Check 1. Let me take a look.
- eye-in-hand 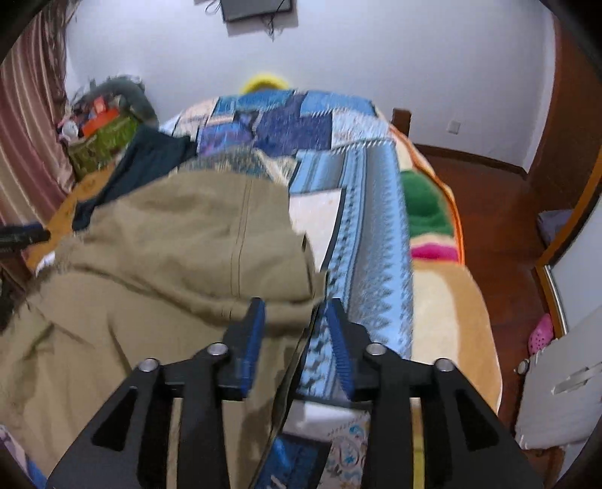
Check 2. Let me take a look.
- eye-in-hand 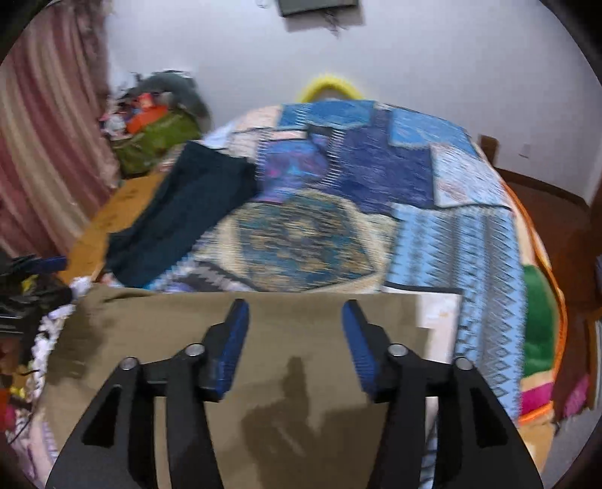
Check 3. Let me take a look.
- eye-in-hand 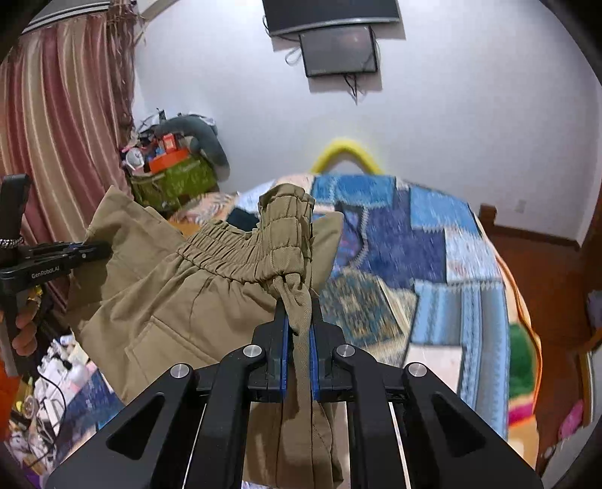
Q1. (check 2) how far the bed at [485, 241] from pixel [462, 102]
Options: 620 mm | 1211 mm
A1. 1211 mm

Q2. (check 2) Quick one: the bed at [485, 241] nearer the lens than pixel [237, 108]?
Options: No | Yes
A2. Yes

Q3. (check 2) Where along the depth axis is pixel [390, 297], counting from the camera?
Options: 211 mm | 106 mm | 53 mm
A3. 211 mm

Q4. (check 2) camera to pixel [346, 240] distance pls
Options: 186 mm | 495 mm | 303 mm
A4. 303 mm

